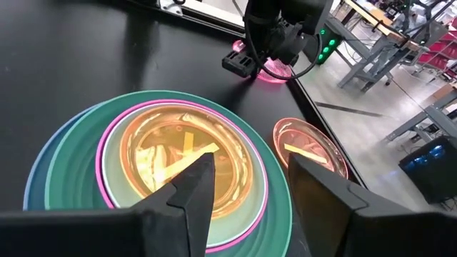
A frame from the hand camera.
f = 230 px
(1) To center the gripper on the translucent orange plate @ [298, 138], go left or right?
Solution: right
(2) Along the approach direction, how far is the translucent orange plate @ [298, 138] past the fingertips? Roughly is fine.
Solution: about 12 in
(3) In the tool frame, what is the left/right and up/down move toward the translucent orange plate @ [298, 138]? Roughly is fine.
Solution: 5 in to the right, then 5 in down
